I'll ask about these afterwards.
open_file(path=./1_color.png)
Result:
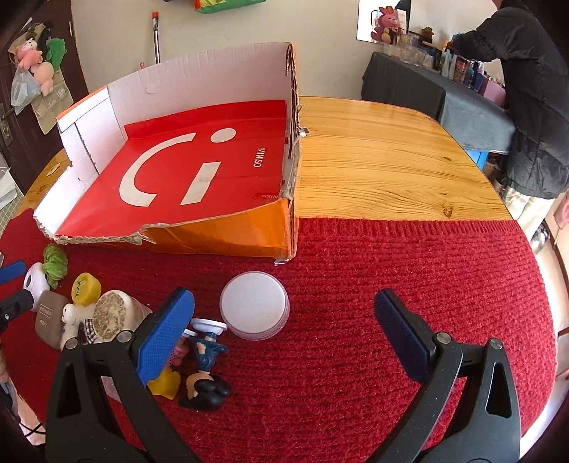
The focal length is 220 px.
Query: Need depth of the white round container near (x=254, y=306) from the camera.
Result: 111 mm
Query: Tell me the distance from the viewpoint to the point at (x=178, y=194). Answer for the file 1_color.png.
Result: 180 mm
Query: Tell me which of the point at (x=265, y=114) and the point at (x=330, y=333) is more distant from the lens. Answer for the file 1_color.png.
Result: the point at (x=265, y=114)
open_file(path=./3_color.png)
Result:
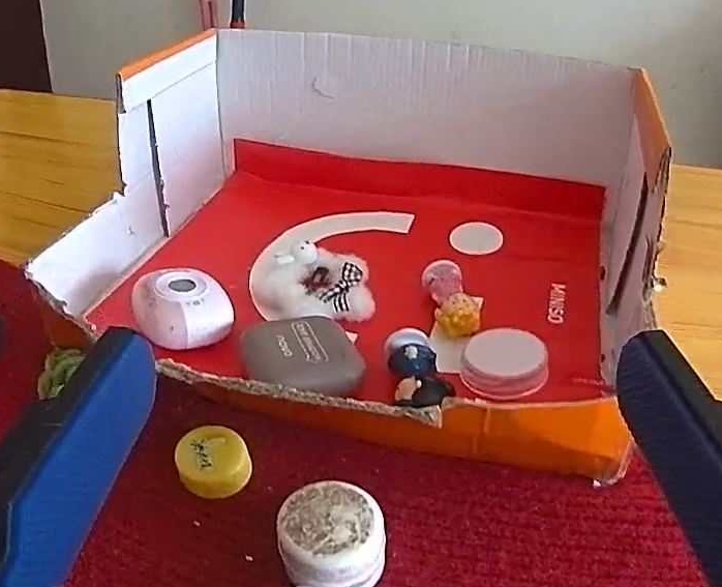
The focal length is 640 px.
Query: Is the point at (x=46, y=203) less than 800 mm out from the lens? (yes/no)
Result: yes
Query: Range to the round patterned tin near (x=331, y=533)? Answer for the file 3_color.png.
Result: 197 mm
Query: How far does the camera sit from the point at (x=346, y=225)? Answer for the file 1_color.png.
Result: 158 mm
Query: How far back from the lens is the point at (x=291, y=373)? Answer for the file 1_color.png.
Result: 98 mm
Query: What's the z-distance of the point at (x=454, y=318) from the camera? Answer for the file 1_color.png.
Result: 105 mm
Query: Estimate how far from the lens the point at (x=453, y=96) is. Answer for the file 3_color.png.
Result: 377 mm
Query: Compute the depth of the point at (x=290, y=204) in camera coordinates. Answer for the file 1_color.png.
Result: 102 mm
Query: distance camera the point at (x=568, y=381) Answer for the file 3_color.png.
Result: 275 mm
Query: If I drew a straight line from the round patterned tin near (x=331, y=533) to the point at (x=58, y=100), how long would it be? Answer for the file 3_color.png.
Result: 580 mm
